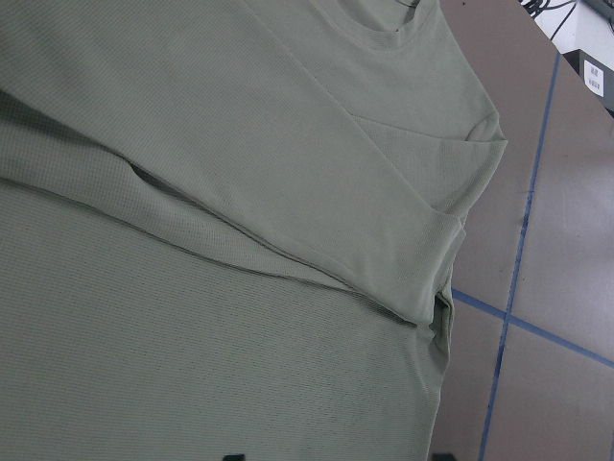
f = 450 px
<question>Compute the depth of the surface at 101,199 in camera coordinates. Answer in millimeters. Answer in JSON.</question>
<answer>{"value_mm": 283}</answer>
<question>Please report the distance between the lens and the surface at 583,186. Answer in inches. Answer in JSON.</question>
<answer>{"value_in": 27.6}</answer>
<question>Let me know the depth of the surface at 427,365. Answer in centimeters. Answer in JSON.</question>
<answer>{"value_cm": 47.4}</answer>
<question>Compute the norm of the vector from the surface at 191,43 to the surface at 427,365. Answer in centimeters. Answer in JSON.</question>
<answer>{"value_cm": 38.0}</answer>
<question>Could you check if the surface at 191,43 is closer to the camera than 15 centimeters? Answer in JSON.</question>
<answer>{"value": false}</answer>
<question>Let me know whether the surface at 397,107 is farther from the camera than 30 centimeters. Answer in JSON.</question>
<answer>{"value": true}</answer>
